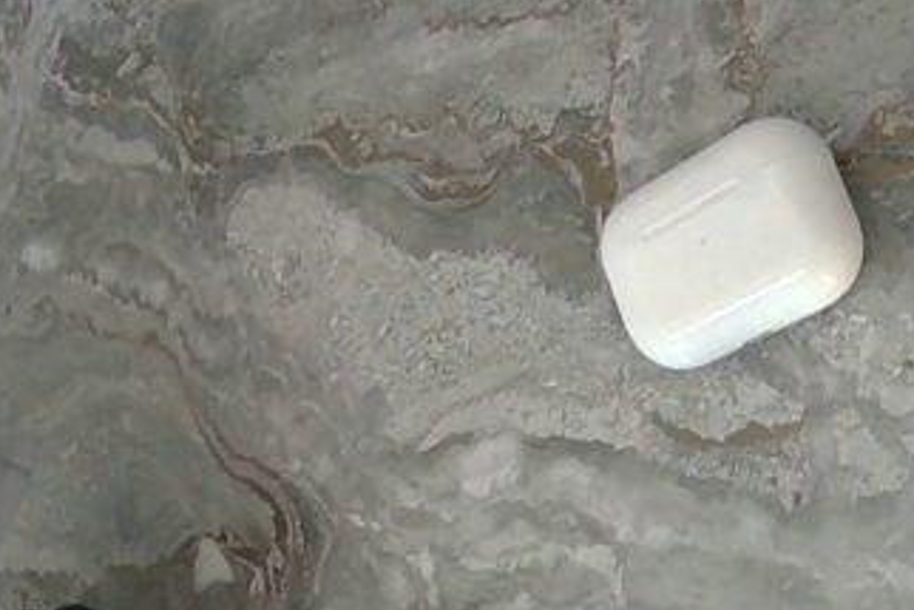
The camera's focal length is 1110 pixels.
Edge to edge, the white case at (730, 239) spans 6 cm.
